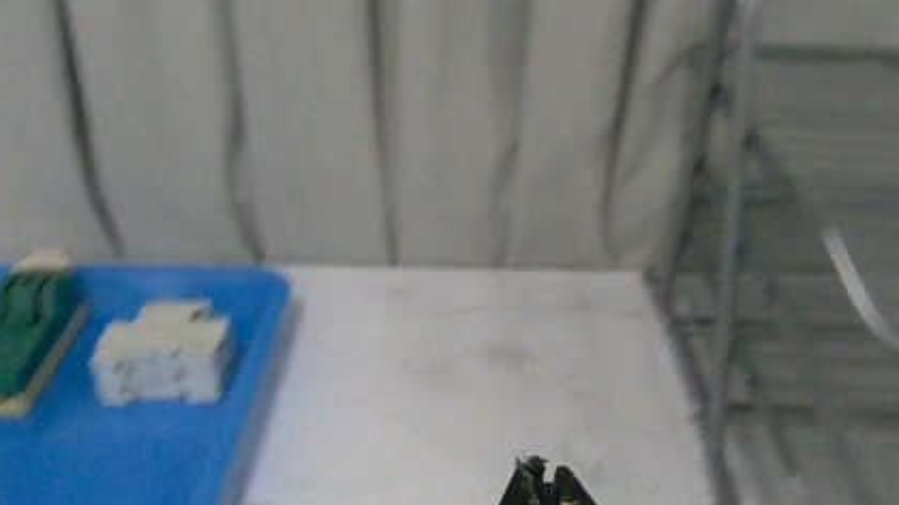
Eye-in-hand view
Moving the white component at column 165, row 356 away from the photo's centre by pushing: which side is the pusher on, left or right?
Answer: Right.
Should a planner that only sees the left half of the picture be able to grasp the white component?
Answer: Yes.
